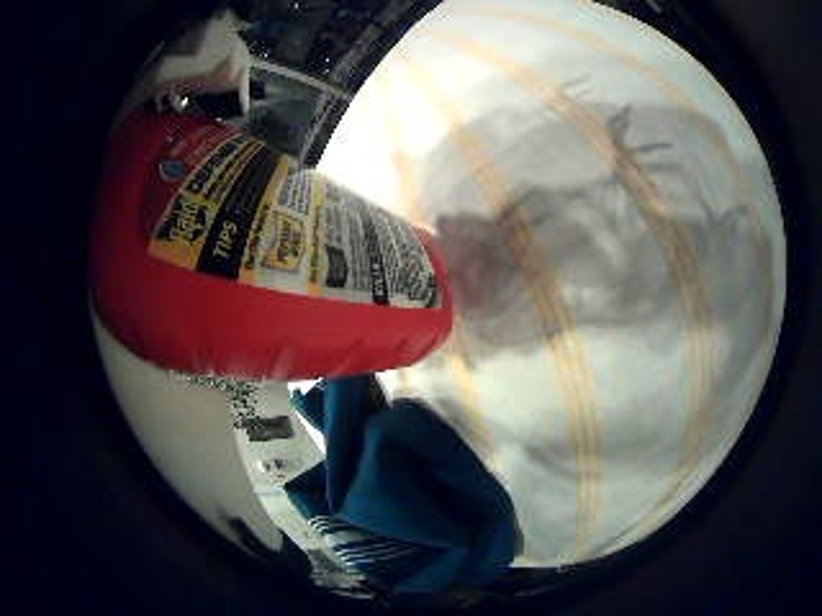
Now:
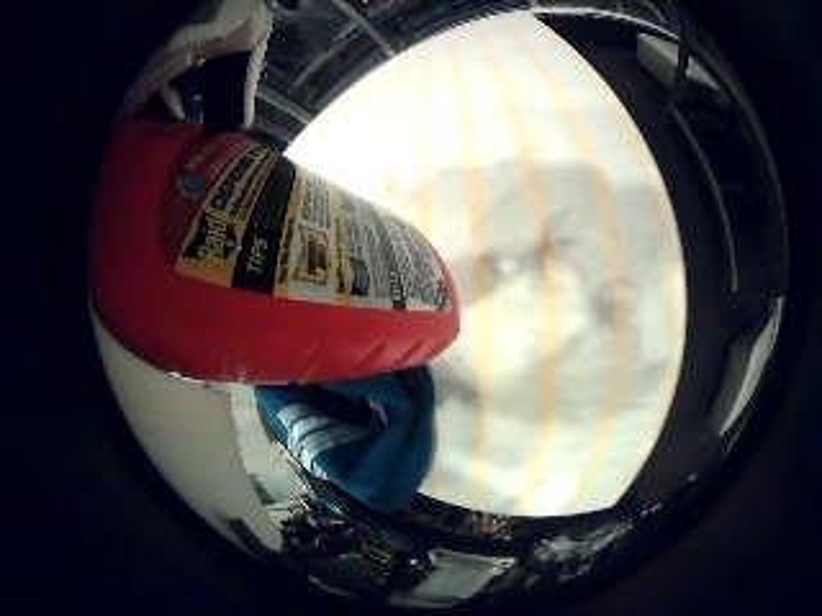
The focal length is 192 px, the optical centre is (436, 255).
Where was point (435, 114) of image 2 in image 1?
[402, 106]
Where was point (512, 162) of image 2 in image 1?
[522, 89]
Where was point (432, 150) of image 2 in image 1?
[409, 140]
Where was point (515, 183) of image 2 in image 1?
[544, 108]
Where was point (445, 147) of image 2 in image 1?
[423, 127]
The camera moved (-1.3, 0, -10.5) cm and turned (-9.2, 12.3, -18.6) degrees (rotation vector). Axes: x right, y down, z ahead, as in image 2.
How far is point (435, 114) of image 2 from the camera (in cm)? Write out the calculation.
Match in image 1: (402, 106)
Lens distortion: too large to triangulate
Depth ~ 27.1 cm
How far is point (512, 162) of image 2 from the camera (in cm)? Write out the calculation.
Match in image 1: (522, 89)
Lens distortion: too large to triangulate
Depth ~ 19.7 cm
